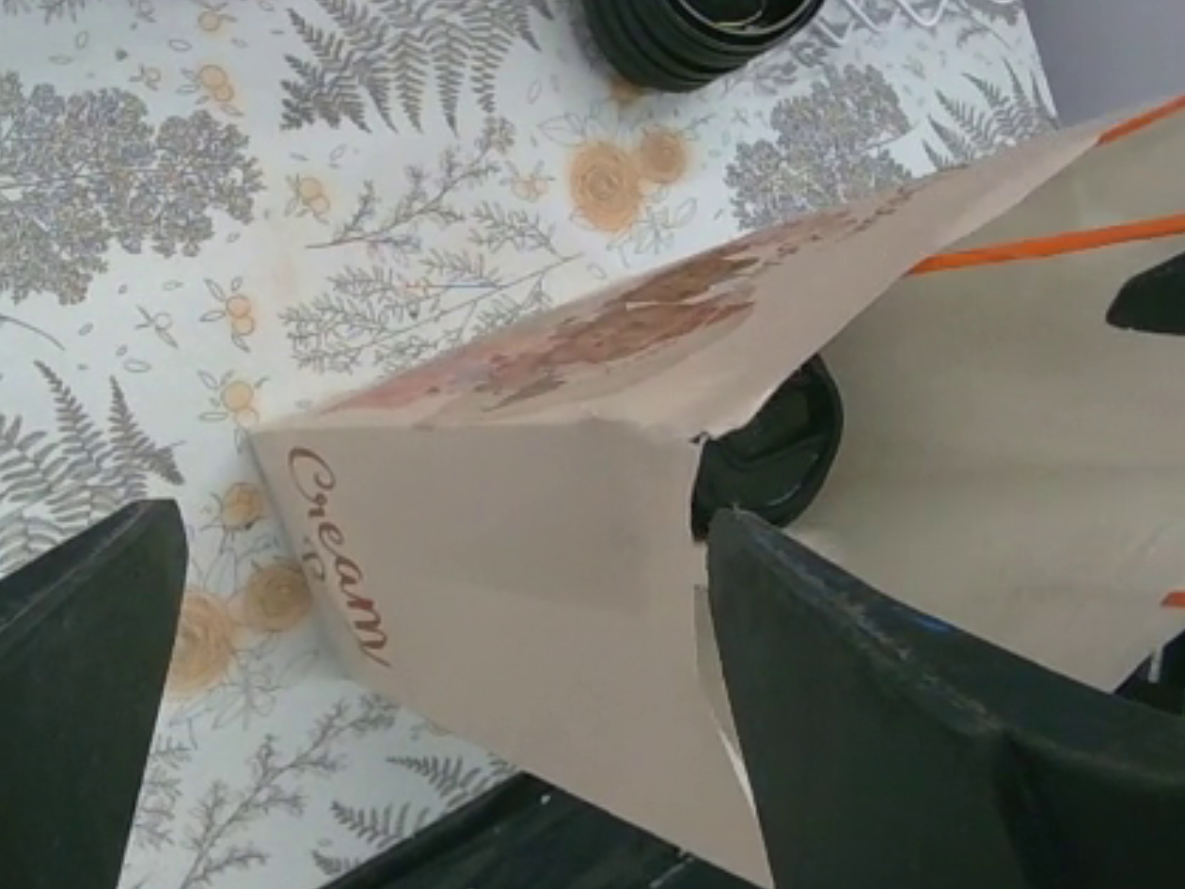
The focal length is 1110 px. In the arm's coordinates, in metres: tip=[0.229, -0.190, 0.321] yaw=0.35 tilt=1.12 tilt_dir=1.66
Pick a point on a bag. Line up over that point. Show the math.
Bag: pixel (1048, 467)
Spot straight below the gripper: (60, 569)
Offset right in the image ~ 0.269 m
Offset up in the image ~ 0.034 m
Image right, in the arm's axes = (cos(yaw), sin(yaw)) = (cos(0.35), sin(0.35)) = (0.939, 0.343)
Image up, in the arm's axes = (-sin(yaw), cos(yaw)) = (-0.343, 0.939)
Move = offset right * image right + offset up * image up = 0.269 * (0.939, 0.343) + 0.034 * (-0.343, 0.939) = (0.241, 0.124) m
Target = tip + move = (0.229, -0.190) + (0.241, 0.124) = (0.470, -0.066) m
Distance to move = sqrt(0.241**2 + 0.124**2) = 0.271 m
Lined up before the move (within 0.02 m)? 0.271 >= 0.02, so no
